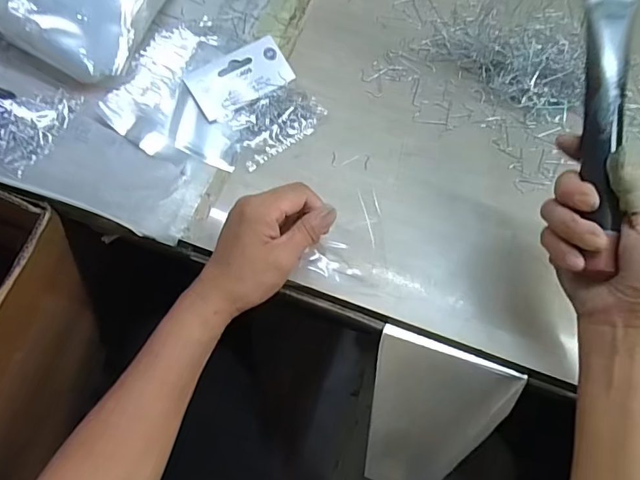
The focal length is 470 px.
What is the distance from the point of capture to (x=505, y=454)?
2.562 feet

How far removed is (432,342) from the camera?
0.394 m

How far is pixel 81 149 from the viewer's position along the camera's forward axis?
41.6cm

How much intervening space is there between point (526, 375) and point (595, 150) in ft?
0.588

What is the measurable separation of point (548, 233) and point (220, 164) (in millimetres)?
274

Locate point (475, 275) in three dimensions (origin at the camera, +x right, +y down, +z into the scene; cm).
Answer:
(13.2, 3.0, 40.3)

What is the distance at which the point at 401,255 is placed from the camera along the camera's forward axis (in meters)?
0.404

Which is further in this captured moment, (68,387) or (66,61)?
(68,387)

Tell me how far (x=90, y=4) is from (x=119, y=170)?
0.504 feet

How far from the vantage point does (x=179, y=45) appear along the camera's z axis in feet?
1.496

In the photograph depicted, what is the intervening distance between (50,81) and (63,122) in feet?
0.142

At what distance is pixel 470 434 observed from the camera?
1.364 feet

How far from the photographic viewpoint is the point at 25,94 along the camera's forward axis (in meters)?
0.422

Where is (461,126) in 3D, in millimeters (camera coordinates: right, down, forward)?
(137, -111, 461)

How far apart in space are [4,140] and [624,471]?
54.1 centimetres

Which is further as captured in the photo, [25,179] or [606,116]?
[25,179]

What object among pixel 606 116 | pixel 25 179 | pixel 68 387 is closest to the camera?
pixel 606 116

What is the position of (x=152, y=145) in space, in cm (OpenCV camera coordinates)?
(-15.3, -8.6, 42.0)

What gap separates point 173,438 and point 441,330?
0.746ft

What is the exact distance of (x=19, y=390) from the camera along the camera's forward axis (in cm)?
43.0

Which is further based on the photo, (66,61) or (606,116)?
(66,61)

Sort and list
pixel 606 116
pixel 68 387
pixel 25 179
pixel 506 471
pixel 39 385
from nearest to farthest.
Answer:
pixel 606 116
pixel 25 179
pixel 39 385
pixel 68 387
pixel 506 471

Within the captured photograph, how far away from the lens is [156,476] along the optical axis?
1.109 ft
